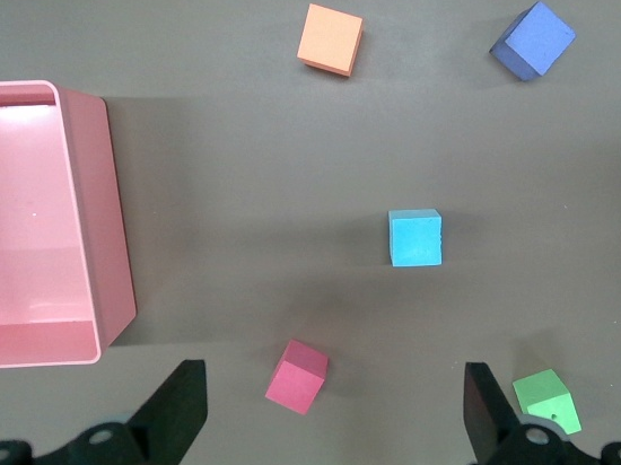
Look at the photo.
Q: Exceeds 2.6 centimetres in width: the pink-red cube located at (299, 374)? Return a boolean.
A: true
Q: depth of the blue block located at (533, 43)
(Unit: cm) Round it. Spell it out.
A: forty-nine centimetres
